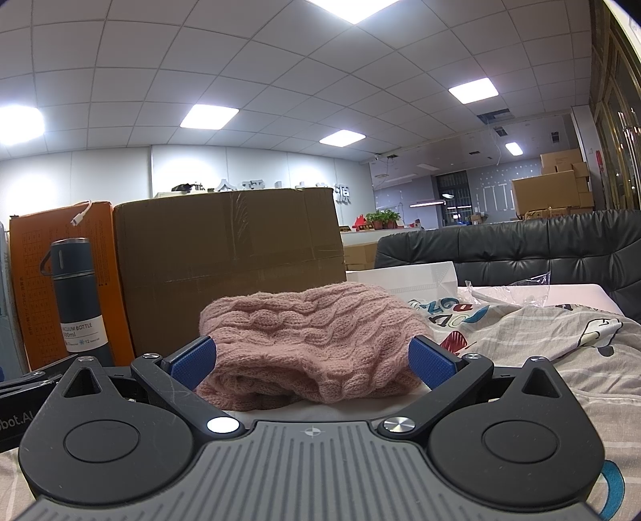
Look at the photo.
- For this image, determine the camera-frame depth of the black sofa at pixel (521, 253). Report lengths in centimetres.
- 121.3 centimetres
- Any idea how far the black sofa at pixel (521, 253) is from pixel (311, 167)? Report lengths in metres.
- 4.157 metres
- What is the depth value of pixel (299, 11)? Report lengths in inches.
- 61.0 inches
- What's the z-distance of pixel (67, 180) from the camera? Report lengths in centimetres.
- 261.2 centimetres
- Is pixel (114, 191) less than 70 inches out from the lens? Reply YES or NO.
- NO
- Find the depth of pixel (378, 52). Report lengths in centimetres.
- 214.5 centimetres
